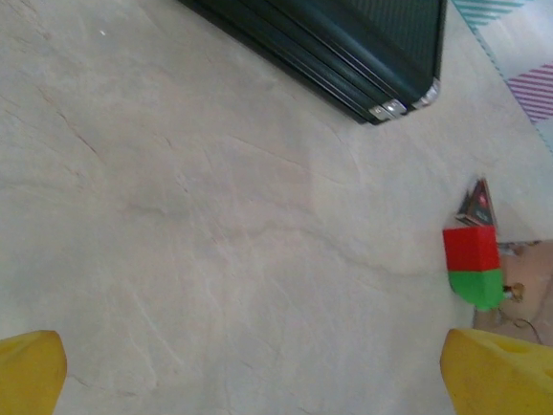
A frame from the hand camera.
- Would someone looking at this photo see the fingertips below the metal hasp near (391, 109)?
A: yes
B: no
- A
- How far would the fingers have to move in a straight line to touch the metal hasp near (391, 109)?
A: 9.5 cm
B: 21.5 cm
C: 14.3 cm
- B
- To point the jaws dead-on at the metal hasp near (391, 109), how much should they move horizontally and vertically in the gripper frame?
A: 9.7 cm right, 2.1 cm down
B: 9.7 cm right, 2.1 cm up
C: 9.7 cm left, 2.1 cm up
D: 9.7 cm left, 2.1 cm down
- B
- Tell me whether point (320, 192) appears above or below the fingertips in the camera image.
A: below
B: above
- B
